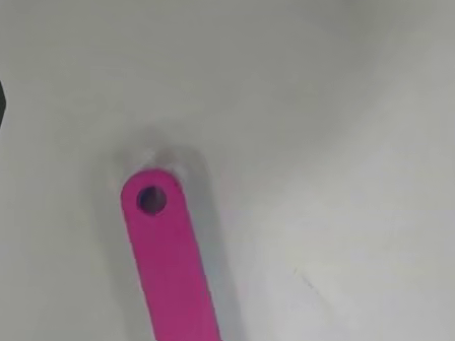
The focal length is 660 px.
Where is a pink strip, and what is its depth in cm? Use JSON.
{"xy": [164, 244], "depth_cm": 20.8}
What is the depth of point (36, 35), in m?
0.213
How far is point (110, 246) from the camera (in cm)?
22.0
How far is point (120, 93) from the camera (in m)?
0.215
